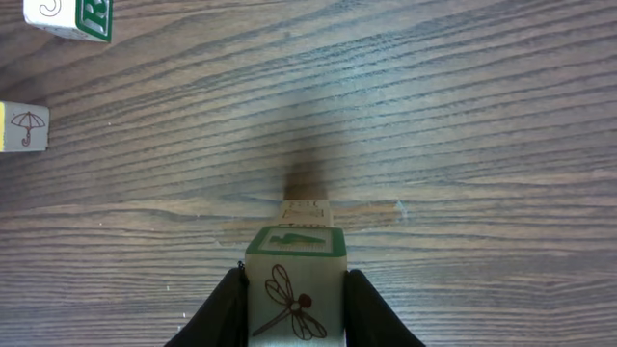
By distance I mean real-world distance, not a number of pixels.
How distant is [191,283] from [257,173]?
0.305 feet

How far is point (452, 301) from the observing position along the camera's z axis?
212 mm

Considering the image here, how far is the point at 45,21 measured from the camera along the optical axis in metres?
0.18

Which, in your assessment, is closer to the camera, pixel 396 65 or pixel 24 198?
pixel 396 65

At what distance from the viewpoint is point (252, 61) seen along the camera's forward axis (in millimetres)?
201

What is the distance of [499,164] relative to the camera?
0.20 meters

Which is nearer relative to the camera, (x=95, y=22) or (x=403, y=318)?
(x=95, y=22)

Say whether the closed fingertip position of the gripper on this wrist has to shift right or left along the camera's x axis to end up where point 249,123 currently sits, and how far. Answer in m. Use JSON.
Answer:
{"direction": "left", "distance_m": 0.037}

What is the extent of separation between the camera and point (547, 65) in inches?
7.57

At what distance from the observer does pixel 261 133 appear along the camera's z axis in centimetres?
20.6

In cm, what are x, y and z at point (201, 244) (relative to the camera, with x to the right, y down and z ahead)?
(-7.2, 5.0, 21.6)

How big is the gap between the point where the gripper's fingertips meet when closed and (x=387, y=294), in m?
0.14

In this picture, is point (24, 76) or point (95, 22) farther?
point (24, 76)

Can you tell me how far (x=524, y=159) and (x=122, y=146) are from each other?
266 millimetres

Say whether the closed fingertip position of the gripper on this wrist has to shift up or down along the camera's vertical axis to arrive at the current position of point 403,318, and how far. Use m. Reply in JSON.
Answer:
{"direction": "down", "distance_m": 0.066}

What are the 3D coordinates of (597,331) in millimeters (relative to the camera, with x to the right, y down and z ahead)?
(196, 107, 209)

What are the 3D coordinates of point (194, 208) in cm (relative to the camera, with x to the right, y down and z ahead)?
(-7.6, 2.5, 21.4)

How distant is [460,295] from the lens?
21.1 centimetres

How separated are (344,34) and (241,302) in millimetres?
175

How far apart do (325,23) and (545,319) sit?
0.805 feet

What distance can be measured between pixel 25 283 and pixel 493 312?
333mm

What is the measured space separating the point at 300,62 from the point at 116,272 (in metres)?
0.20

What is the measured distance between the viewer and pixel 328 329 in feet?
0.26

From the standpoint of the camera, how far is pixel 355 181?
20.6cm

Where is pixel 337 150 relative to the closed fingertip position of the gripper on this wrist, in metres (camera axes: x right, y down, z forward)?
(0.021, -0.049, 0.110)
